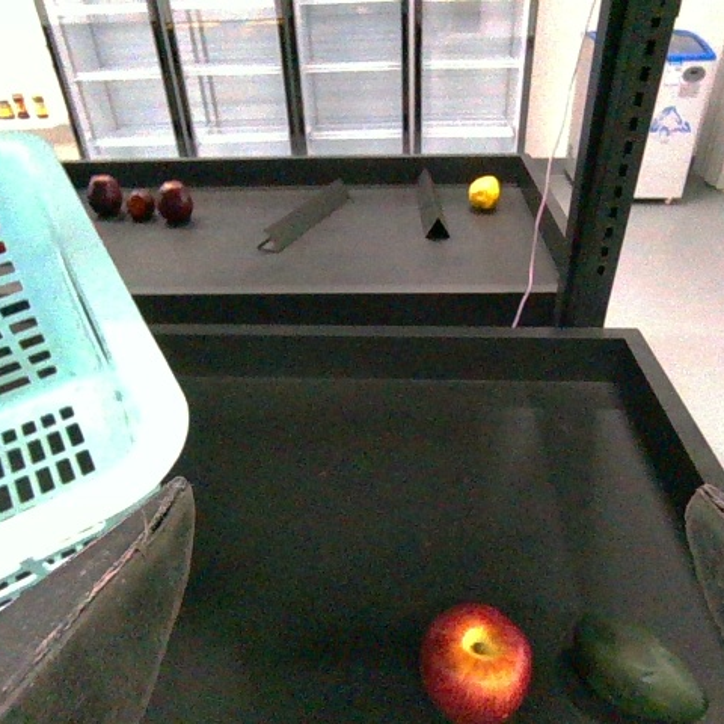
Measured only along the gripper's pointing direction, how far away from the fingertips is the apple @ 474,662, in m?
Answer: 0.187 m
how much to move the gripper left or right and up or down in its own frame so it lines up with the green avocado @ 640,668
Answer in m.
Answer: 0.172 m right; 0.334 m down
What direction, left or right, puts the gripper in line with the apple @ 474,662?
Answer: Right
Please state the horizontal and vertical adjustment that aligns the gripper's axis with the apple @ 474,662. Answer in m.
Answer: 0.051 m right; 0.324 m down
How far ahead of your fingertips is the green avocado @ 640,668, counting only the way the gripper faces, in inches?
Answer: 7.4 in
